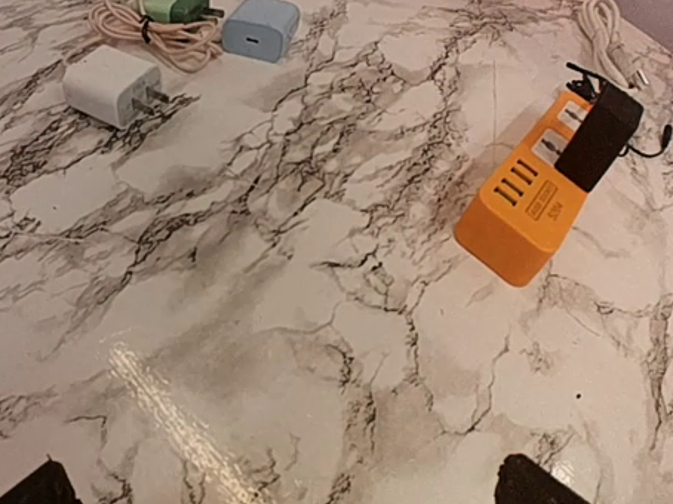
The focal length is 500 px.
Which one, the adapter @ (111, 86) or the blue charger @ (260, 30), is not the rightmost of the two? the adapter
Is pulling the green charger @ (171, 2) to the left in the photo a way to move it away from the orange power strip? yes
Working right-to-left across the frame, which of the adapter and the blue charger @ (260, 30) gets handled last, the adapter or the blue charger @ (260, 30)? the adapter
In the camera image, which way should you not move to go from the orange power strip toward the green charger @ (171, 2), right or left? right
